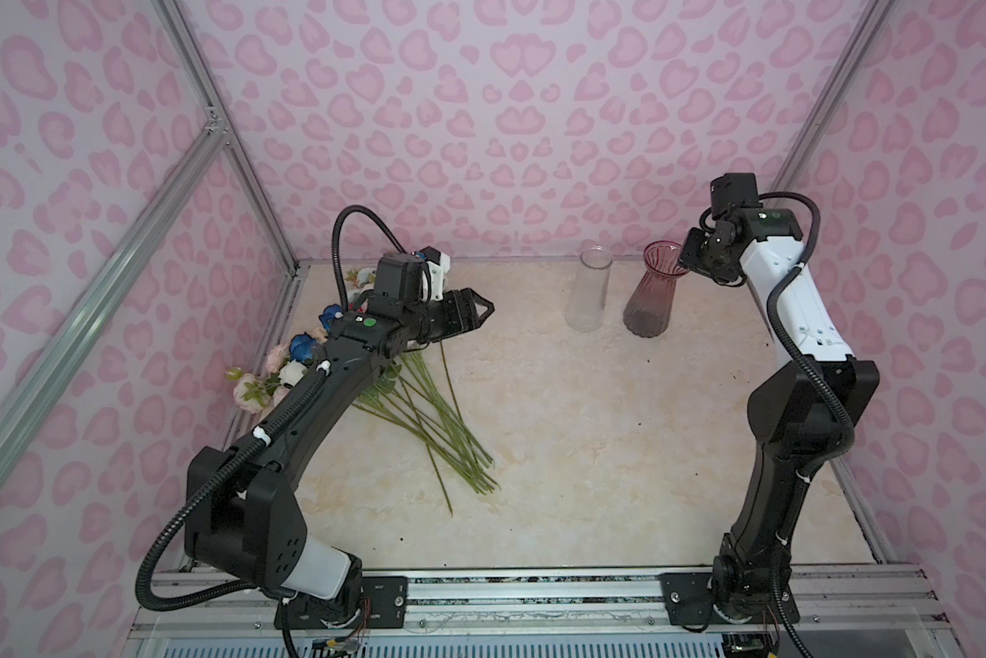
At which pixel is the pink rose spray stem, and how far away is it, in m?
(408, 396), 0.967 m
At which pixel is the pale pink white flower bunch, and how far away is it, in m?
(274, 388), 0.953 m
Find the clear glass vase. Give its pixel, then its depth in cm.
(584, 309), 109.1 cm
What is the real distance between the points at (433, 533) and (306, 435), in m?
0.440
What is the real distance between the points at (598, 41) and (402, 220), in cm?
58.5
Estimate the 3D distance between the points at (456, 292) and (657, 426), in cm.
51.3
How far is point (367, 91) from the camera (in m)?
0.937
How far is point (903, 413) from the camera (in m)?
0.819
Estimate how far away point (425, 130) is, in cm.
99.9
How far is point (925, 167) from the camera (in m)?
0.763
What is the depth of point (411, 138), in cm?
101.2
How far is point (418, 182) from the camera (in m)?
1.093
